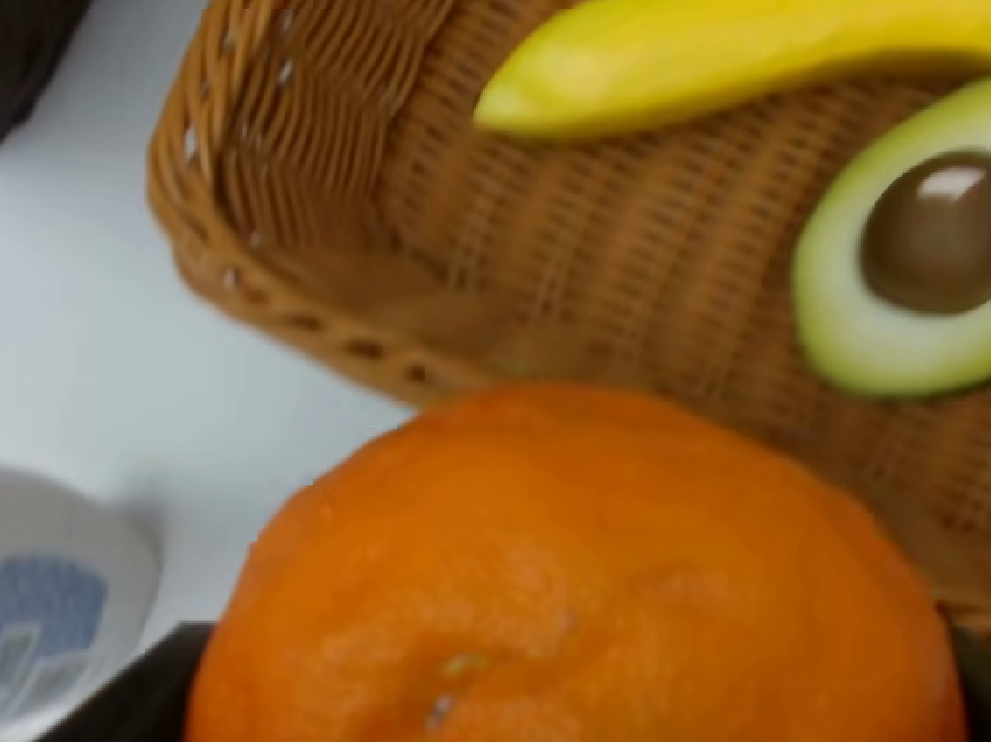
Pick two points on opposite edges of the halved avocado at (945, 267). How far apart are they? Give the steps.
True size: about 6.6 cm
Endpoints: (945, 98), (945, 391)
Size in pixels = 391 - 98 = 293 px
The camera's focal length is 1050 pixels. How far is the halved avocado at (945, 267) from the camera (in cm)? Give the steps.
Depth = focal length * true size / size in pixels = 1050 * 6.6 / 293 = 23.7 cm
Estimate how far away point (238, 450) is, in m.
0.284
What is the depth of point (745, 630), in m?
0.082
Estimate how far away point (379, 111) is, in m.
0.274
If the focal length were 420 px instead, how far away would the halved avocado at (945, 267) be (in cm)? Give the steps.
Depth = focal length * true size / size in pixels = 420 * 6.6 / 293 = 9.5 cm
